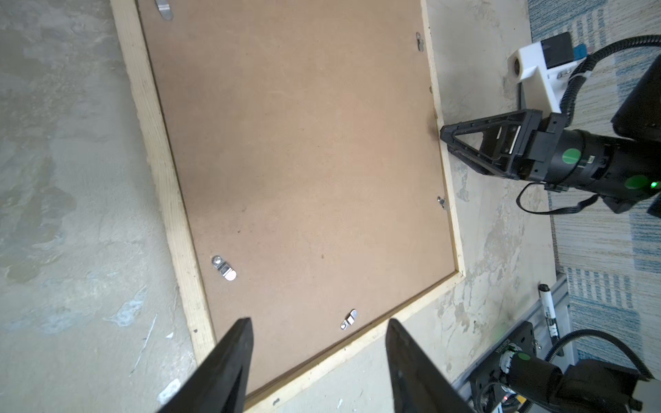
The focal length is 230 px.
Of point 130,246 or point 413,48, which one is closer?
point 130,246

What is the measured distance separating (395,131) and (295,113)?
13.8 cm

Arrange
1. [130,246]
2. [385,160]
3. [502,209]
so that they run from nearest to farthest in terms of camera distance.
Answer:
[130,246], [385,160], [502,209]

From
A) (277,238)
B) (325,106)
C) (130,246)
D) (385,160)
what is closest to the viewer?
(130,246)

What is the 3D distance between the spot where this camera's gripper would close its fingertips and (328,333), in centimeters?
17.2

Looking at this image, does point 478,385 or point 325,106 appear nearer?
point 325,106

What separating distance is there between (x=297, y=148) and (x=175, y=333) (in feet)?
0.591

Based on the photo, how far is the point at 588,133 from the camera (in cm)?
24.6

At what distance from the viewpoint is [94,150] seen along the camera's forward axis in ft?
0.535

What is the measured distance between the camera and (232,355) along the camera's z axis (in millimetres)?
75

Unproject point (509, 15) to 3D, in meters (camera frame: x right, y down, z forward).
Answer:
(0.373, -0.334, 0.449)

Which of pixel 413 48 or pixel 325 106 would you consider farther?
pixel 413 48

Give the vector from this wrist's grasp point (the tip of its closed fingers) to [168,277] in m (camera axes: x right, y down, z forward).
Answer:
(-0.116, 0.007, 0.087)

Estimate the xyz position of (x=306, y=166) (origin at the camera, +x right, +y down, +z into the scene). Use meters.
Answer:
(-0.012, -0.031, 0.237)

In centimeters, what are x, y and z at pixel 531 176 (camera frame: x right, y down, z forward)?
(22.5, -2.2, 24.2)

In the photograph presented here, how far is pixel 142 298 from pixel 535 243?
0.664 meters

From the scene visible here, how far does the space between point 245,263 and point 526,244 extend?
546 mm

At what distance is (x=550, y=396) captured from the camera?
324 mm

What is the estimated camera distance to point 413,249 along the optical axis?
308 millimetres

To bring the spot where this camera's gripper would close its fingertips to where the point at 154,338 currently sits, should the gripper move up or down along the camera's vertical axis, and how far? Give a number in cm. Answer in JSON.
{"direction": "down", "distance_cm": 4.8}

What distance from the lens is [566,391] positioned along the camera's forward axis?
1.021 feet

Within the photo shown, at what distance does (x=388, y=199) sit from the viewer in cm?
28.8

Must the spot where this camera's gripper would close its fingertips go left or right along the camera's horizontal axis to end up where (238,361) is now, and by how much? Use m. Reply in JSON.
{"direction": "left", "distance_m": 0.026}

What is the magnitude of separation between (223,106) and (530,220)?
23.58 inches

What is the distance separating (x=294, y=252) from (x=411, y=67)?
0.911 ft

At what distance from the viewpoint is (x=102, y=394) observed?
0.162 m

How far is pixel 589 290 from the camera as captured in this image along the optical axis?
1.716 feet
